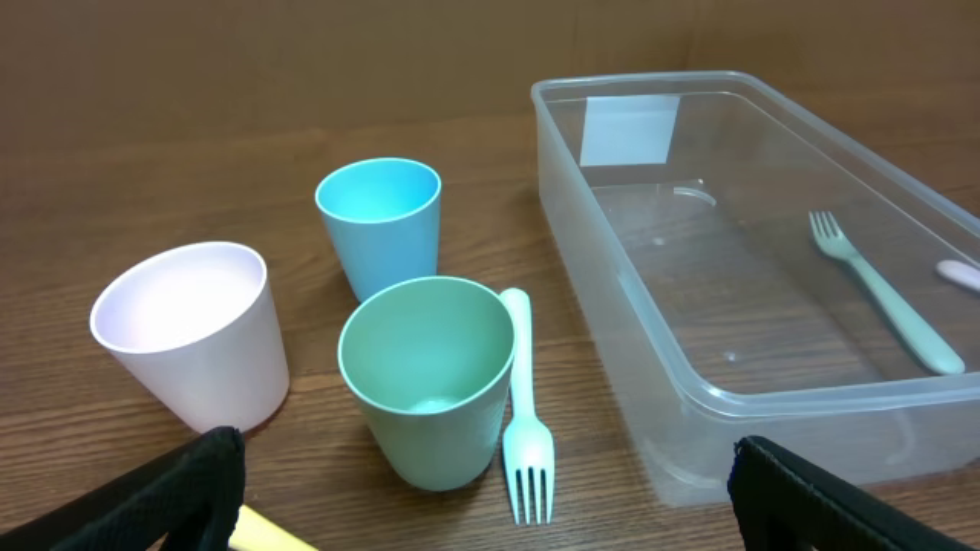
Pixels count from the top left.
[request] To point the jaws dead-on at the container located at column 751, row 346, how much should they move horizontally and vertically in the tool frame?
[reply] 0.164 metres to the right, then 0.105 metres down
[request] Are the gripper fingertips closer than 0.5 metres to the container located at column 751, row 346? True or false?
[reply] true
